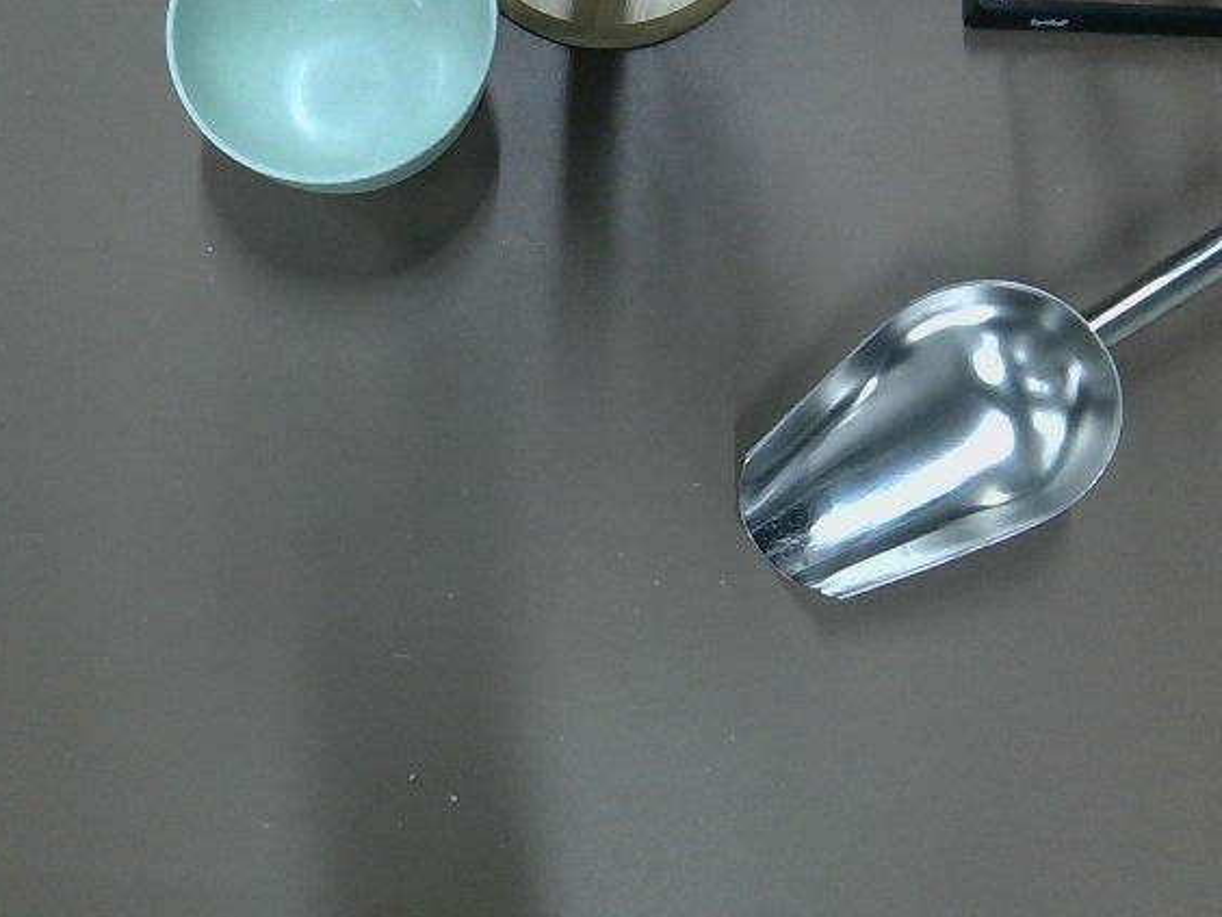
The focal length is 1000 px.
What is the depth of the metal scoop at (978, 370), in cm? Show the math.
Real size ≈ 9.9 cm
Endpoints: (945, 286), (1040, 523)
Size in pixels = sqrt((1040 - 945)^2 + (523 - 286)^2) = 255 px
Depth = focal length * real size / size in pixels = 1000 * 9.9 / 255 = 38.8 cm
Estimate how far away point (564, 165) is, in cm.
44.6
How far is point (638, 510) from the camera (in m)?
0.425
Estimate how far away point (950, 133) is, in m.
0.438
